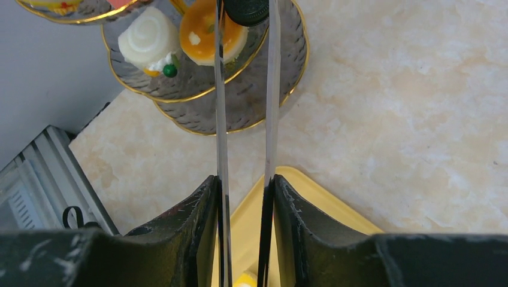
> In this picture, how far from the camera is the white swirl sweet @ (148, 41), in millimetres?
The camera is 253 mm from the white swirl sweet @ (148, 41).
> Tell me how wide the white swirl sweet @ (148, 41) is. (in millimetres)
58 mm
